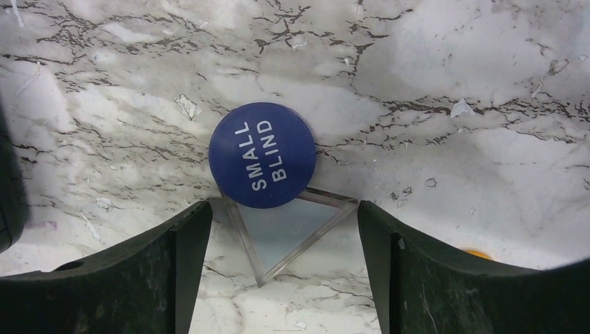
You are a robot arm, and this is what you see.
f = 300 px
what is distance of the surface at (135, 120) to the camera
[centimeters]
13.7 centimeters
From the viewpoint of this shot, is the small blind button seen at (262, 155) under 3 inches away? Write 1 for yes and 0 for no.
0
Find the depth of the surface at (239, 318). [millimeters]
180 millimeters
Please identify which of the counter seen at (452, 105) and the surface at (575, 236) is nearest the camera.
the counter seen at (452, 105)
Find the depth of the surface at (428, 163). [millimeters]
145 millimeters
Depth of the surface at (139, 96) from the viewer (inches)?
5.2 inches
